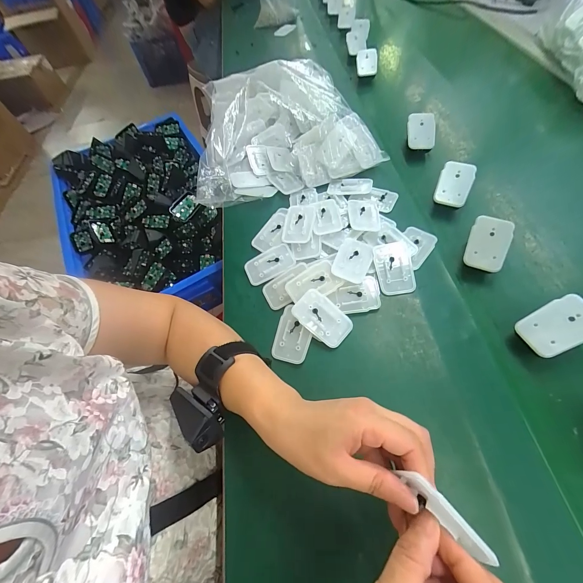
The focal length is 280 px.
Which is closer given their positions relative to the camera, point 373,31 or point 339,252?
point 339,252

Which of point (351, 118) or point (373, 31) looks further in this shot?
point (373, 31)

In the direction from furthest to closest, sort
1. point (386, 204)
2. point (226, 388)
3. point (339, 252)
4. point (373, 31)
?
point (373, 31)
point (386, 204)
point (339, 252)
point (226, 388)

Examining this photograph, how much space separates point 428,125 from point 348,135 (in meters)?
0.137

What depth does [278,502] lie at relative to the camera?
26.3 cm

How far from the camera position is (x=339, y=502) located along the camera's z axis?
0.256 metres

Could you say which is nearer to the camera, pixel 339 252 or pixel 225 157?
pixel 339 252

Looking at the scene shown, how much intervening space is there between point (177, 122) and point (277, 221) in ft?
1.824

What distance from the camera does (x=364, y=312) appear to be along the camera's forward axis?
34.3 cm

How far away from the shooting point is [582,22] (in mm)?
448

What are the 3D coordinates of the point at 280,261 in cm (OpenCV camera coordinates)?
(-1.5, -4.2, 38.7)

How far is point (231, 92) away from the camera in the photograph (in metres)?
0.493

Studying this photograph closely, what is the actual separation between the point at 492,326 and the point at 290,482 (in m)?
0.277

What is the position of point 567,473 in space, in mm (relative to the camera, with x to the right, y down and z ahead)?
(247, 162, 250)

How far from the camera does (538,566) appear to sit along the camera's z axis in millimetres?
217

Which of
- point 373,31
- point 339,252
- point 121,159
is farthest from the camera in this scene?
point 373,31

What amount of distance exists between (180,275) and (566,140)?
2.628 feet

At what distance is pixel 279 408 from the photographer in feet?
0.731

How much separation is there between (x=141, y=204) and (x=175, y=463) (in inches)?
21.39

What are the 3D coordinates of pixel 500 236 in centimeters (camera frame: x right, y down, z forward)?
(24.9, -6.6, 33.4)

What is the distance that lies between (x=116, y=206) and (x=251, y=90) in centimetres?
39.6

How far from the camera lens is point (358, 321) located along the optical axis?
13.37 inches

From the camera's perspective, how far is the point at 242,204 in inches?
18.03
